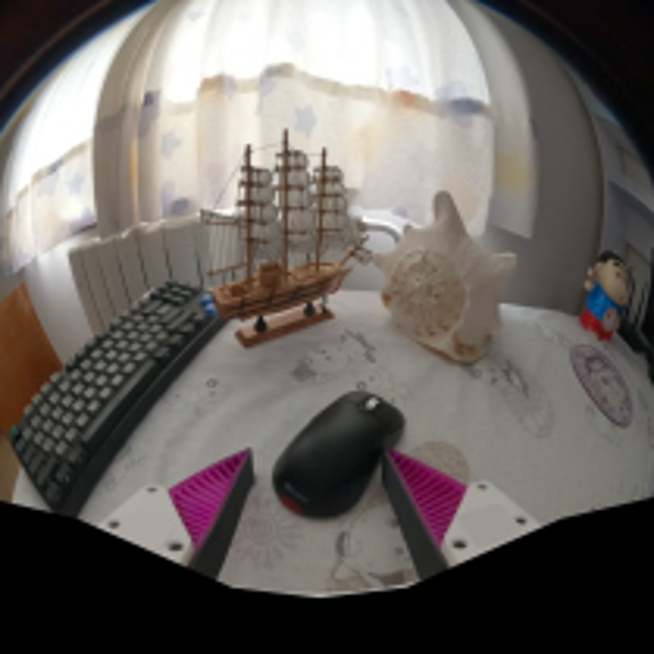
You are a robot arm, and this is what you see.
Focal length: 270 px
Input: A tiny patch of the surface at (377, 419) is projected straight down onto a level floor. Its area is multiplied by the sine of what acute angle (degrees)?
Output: around 73 deg
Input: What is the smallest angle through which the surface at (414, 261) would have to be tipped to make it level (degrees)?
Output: around 59 deg
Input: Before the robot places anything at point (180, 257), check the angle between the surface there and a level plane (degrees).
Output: around 89 deg
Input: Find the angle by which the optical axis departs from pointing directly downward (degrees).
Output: around 57 deg
